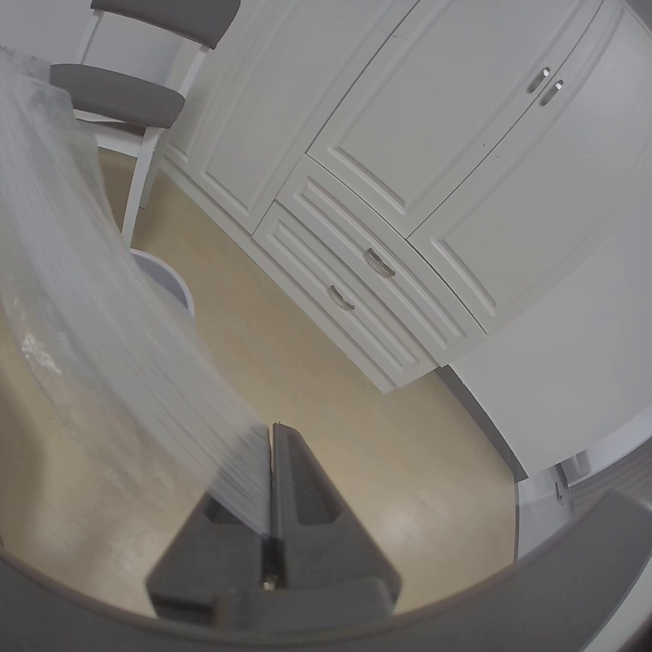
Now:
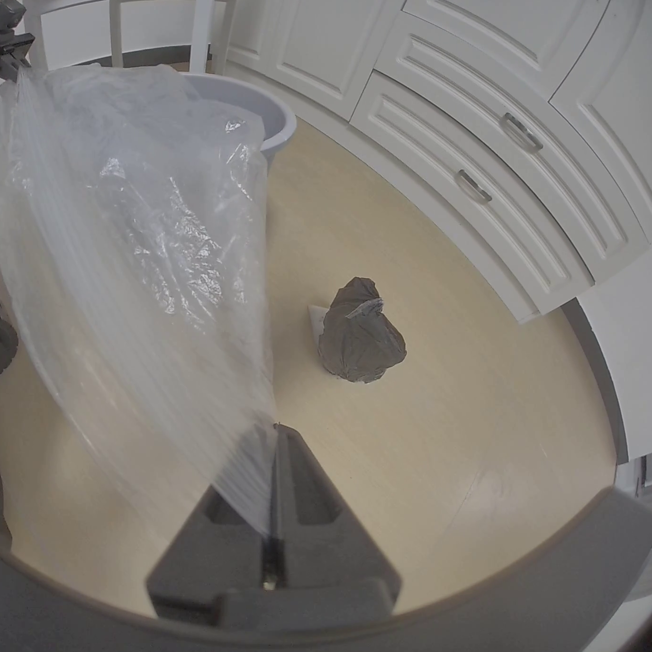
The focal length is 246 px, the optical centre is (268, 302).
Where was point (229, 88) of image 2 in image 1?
[153, 266]
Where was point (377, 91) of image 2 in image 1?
[275, 217]
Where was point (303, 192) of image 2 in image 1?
[206, 306]
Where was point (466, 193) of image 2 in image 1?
[335, 302]
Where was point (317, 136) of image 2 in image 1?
[225, 243]
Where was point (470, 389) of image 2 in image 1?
[331, 452]
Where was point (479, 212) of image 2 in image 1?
[345, 316]
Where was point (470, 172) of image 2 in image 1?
[339, 288]
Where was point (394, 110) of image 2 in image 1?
[286, 234]
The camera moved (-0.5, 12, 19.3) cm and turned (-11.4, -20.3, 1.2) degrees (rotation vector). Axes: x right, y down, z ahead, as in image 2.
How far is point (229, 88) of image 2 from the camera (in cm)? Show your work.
In image 1: (153, 266)
Lens distortion: too large to triangulate
Depth ~ 24.5 cm
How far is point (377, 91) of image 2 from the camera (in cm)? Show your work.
In image 1: (275, 217)
Lens distortion: too large to triangulate
Depth ~ 51.0 cm
